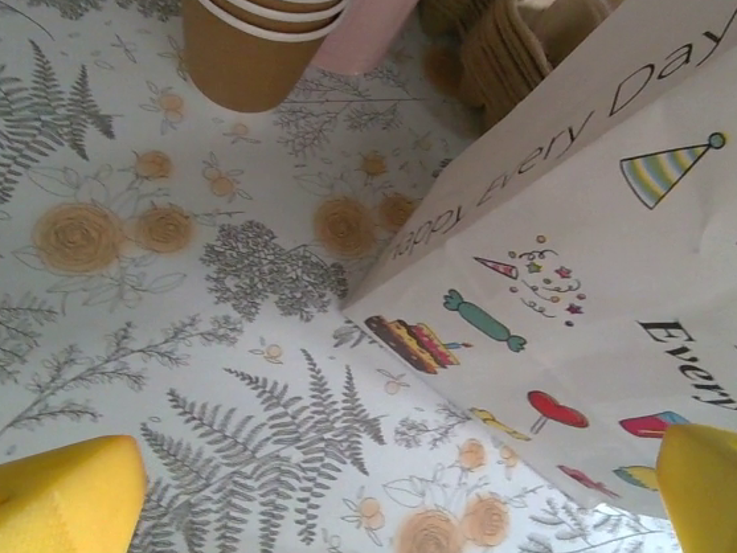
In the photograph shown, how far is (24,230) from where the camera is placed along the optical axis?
0.859 ft

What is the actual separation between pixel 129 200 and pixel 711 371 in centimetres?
28.3

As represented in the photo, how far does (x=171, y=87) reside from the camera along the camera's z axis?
0.315 metres

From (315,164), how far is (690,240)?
0.242m

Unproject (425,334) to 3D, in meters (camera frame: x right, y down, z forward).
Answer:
(0.029, 0.029, 0.262)

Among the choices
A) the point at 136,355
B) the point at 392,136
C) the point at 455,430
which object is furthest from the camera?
the point at 392,136

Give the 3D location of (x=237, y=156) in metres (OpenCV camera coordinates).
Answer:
(-0.080, -0.074, 0.318)

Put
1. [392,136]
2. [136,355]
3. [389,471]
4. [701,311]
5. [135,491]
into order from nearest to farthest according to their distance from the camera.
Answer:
[135,491], [701,311], [136,355], [389,471], [392,136]

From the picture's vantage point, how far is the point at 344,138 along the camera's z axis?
35.2cm

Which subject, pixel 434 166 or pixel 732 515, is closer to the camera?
pixel 732 515

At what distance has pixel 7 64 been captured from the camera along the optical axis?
0.283 metres

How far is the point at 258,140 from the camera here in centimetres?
32.7

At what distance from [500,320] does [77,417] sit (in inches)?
7.89

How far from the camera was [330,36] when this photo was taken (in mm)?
337

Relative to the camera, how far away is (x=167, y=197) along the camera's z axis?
0.965ft

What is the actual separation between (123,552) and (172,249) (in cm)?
21.4

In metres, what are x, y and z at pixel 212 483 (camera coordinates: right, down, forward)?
(-0.077, 0.102, 0.259)

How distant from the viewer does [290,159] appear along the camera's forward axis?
1.087 ft

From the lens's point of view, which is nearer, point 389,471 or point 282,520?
point 282,520

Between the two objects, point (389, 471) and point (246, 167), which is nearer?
point (389, 471)

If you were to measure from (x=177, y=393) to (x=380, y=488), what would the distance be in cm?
12.1

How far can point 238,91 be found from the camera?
0.297 metres

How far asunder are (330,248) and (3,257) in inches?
6.62
